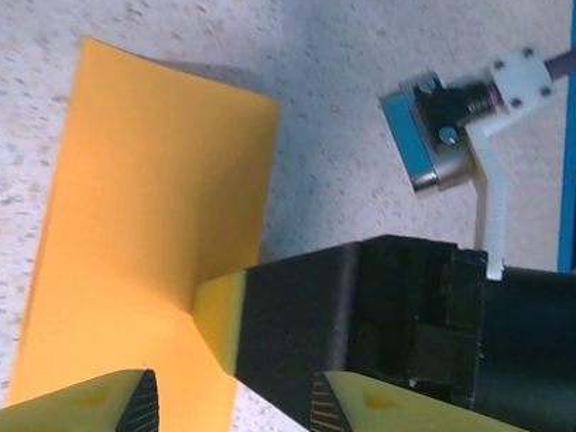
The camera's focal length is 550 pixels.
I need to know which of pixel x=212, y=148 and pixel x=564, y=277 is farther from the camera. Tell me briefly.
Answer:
Pixel x=212, y=148 is further.
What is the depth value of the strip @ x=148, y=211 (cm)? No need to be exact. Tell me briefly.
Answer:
Its depth is about 21 cm.
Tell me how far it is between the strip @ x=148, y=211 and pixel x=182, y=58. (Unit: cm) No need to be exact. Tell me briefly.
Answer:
~6 cm
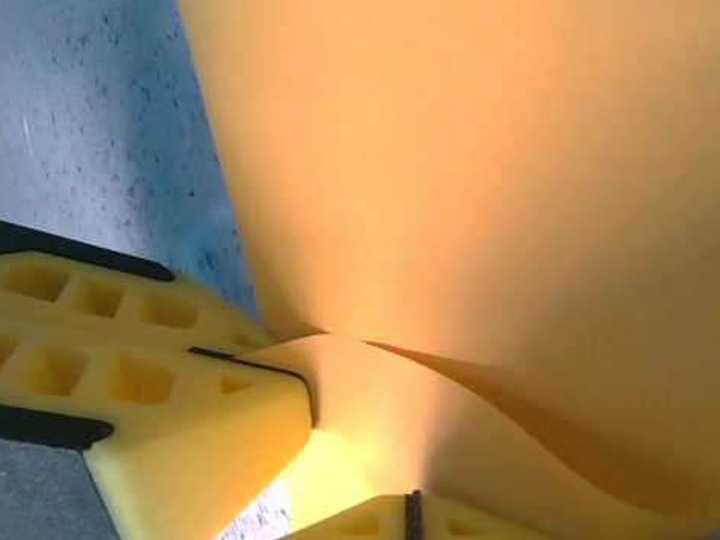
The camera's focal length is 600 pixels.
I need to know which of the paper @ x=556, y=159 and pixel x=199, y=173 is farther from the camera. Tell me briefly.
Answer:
Pixel x=199, y=173 is further.
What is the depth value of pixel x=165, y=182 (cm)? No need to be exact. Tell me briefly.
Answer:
Its depth is about 16 cm.
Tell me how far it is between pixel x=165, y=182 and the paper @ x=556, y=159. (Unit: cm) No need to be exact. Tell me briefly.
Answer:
~12 cm
